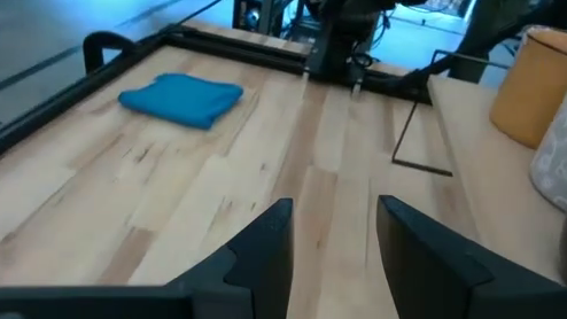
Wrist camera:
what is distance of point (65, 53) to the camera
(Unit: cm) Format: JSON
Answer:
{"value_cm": 246.8}
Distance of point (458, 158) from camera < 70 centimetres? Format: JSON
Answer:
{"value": true}
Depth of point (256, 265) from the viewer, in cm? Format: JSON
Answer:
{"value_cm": 6.6}
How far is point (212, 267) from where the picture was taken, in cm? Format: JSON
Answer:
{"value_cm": 6.6}
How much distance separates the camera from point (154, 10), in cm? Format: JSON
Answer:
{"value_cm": 328.4}
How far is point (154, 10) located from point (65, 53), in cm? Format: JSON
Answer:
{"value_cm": 106.2}
